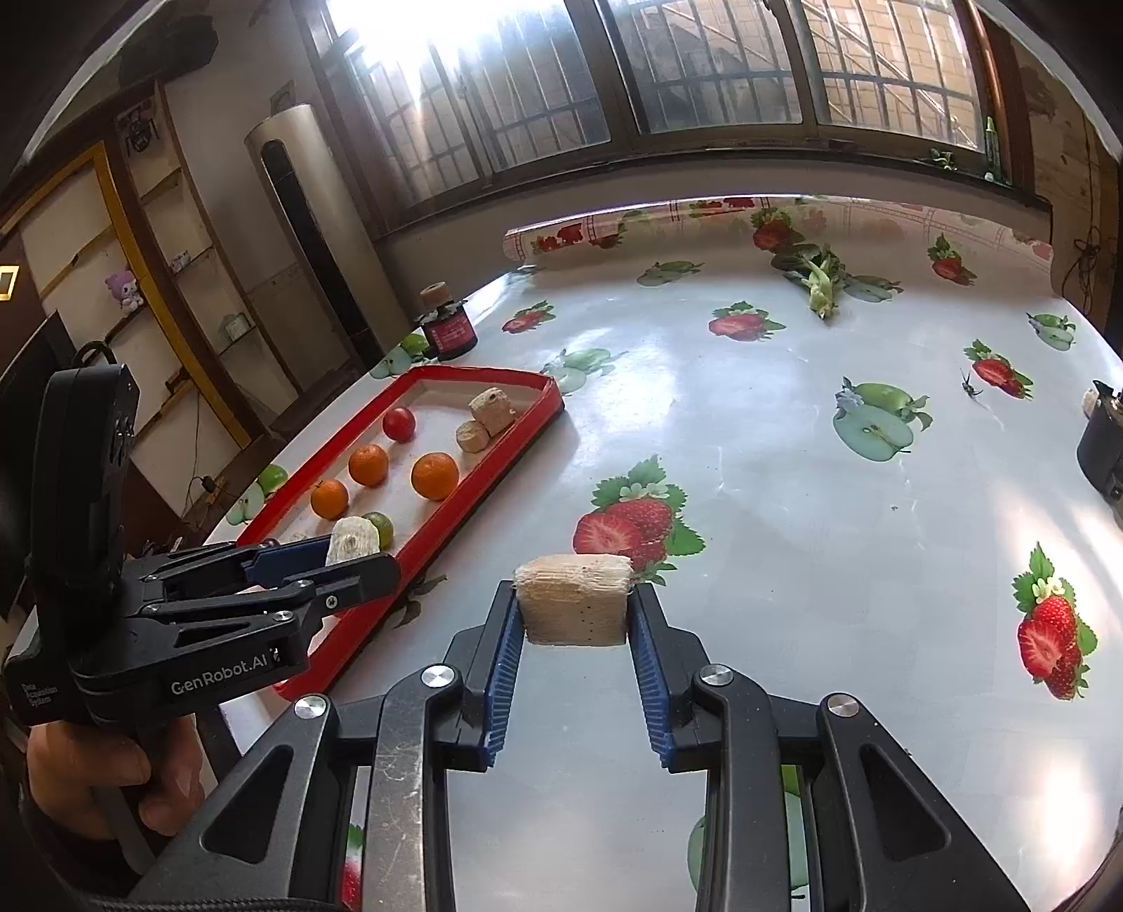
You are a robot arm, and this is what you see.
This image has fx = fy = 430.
Is the breadth of the beige rough chunk @ (570, 596) smaller than 0.5 inches? Answer yes or no.
Answer: No
How far is the red-rimmed tray from me, looking through this camera?
Answer: 17.1 inches
Give me the direct distance from the red-rimmed tray @ (439, 391) to the beige rough chunk @ (570, 596).
Answer: 14.9 inches
